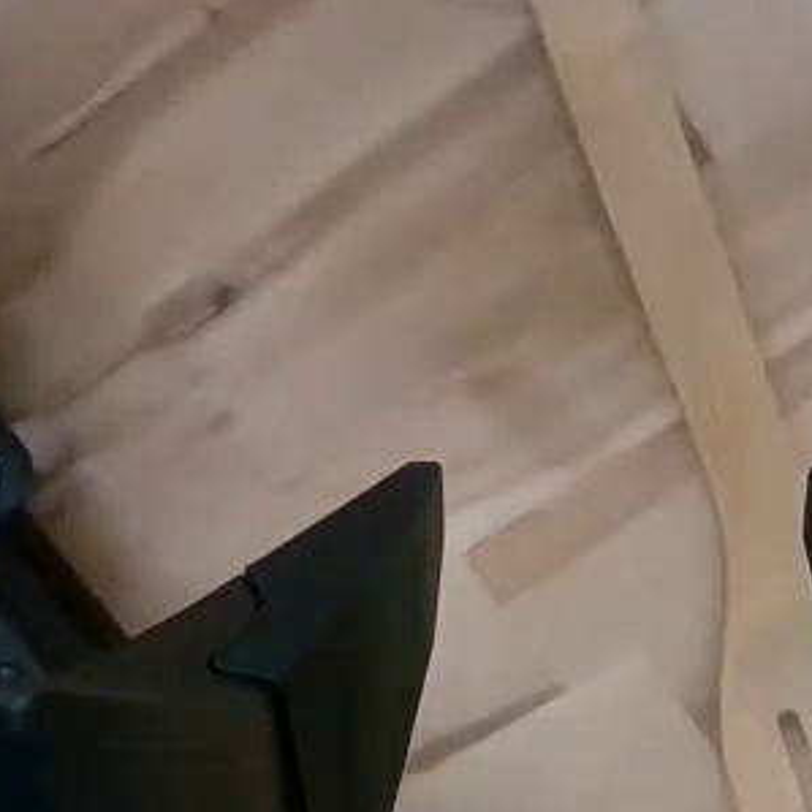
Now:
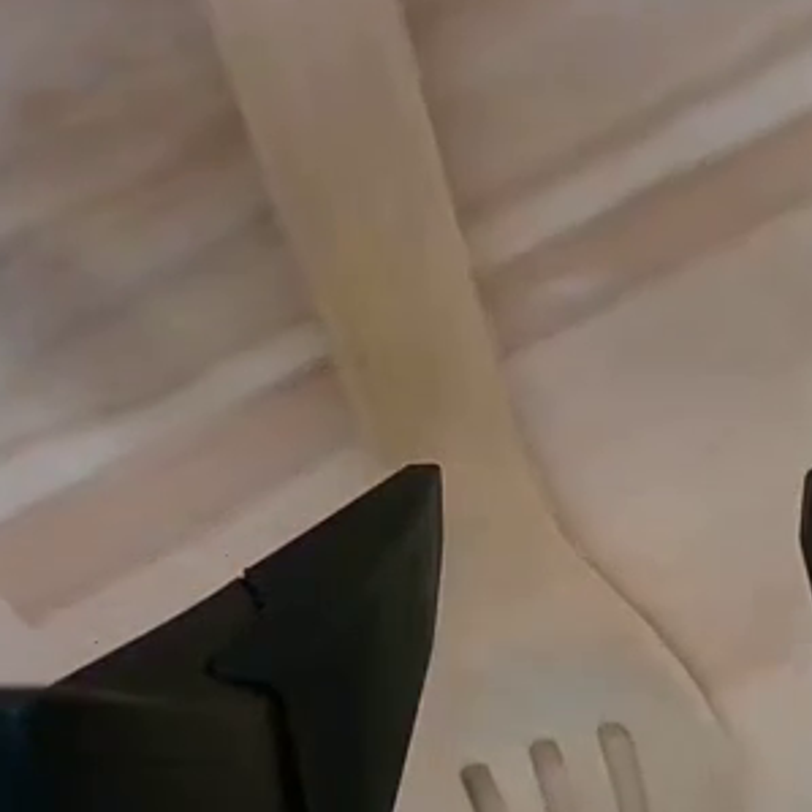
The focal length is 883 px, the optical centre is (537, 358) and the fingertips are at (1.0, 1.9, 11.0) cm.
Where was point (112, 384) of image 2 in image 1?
[555, 446]
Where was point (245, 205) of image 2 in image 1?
[632, 331]
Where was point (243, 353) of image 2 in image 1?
[629, 421]
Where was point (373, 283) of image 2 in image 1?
[706, 371]
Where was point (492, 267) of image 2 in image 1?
[776, 357]
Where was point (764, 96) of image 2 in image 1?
out of view
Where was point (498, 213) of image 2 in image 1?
[777, 325]
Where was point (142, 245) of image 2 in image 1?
[575, 361]
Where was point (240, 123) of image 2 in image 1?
[631, 284]
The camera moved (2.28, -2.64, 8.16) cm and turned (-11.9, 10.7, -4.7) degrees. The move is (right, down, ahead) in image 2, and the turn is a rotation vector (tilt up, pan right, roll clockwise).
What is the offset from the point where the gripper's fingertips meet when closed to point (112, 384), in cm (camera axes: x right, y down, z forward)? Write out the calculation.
Match in image 1: (555, 446)
Lens distortion: small
Corrected for the turn = (555, 446) rotated by (11.9, -10.7, 4.7) degrees = (388, 256)
Parallax in x = 388 − 112 = 276 px
Pixels from centre = 388 − 537 = -149 px
Depth = (focal length × move right − pixels from centre × move ahead) / parallax = (883 × 2.28 − (-149) × 8.16) / 276 = (2013.24 − (-1215.84)) / 276 = 3229.08 / 276 = 11.7 cm
Right of the camera = (x − centre x) × depth / focal length = (112 − 537) × 11.7 / 883 = -5.6 cm
Down from the camera = (y − centre y) × depth / focal length = (384 − 358) × 11.7 / 883 = 0.3 cm
Offset = (right, down, depth) − fingertips = (-5.6, 0.3, 11.7) − (1.0, 1.9, 11.0) = (-6.6, -1.6, 0.7) cm
Is that point where the fingertips would close? no
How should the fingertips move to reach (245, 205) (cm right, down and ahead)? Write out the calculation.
Match in image 1: (632, 331)
Lens distortion: small
Corrected for the turn = (632, 331) rotated by (11.9, -10.7, 4.7) degrees = (476, 145)
Parallax in x = 476 − 245 = 231 px
Pixels from centre = 476 − 537 = -61 px
Depth = (focal length × move right − pixels from centre × move ahead) / parallax = (883 × 2.28 − (-61) × 8.16) / 231 = (2013.24 − (-497.76)) / 231 = 2511 / 231 = 10.9 cm
Right of the camera = (x − centre x) × depth / focal length = (245 − 537) × 10.9 / 883 = -3.6 cm
Down from the camera = (y − centre y) × depth / focal length = (205 − 358) × 10.9 / 883 = -1.9 cm
Offset = (right, down, depth) − fingertips = (-3.6, -1.9, 10.9) − (1.0, 1.9, 11.0) = (-4.6, -3.8, -0.1) cm
Is that point where the fingertips would close? no
